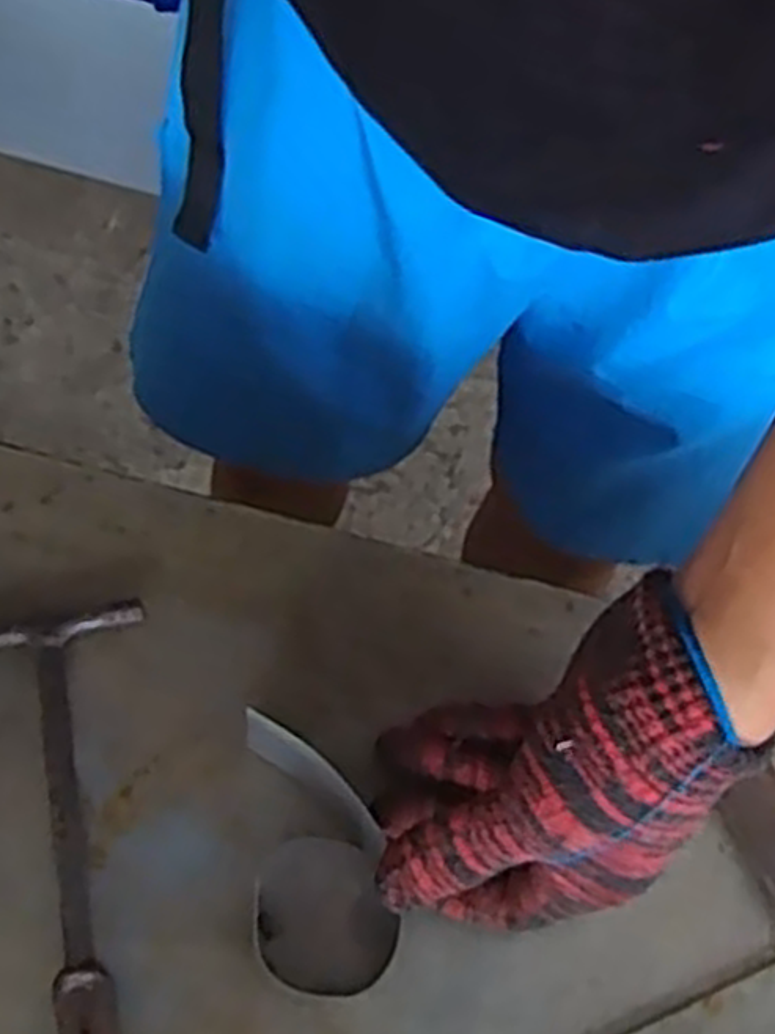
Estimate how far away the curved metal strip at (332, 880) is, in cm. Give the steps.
Opposite edges: (299, 736), (308, 996)
Real size ≈ 9.9 cm
Apparent size = √((308 − 299)² + (996 − 736)²) = 260 px
Focal length ≈ 1180 px
Distance from the camera = focal length × real size ÷ apparent size = 1180 × 9.9 ÷ 260 = 44.9 cm
